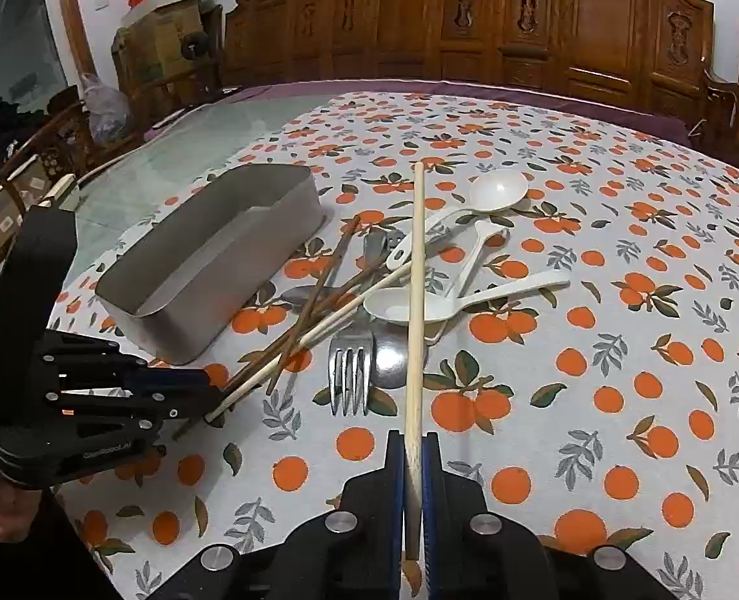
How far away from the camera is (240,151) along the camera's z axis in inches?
23.69

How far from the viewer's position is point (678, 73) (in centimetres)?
77.3

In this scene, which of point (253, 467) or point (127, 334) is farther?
point (127, 334)

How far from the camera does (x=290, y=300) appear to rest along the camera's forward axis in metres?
0.307

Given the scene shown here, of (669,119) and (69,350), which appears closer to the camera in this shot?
(69,350)

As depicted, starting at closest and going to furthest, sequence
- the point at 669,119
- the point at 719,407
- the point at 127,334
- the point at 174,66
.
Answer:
the point at 719,407 → the point at 127,334 → the point at 669,119 → the point at 174,66

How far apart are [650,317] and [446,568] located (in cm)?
26.0

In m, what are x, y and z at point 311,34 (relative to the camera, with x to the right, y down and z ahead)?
(-0.279, -1.161, 1.438)

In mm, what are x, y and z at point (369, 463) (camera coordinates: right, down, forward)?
(-1, 87, 200)

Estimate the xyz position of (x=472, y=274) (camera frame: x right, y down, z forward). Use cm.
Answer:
(7.8, -2.0, 29.5)

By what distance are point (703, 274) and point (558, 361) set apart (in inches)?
7.53

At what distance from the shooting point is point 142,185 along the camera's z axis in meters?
0.628

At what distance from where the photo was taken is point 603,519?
150 millimetres

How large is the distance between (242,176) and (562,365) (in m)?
0.363

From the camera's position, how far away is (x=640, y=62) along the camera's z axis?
2.735ft

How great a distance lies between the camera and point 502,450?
0.628ft

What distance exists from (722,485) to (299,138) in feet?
2.155

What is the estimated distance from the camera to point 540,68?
3.403ft

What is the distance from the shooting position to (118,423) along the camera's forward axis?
0.156 metres

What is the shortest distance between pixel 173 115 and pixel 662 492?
6.608 feet

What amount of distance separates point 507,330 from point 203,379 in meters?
0.200

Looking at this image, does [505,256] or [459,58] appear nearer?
[505,256]

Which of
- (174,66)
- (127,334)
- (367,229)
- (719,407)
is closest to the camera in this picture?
(719,407)
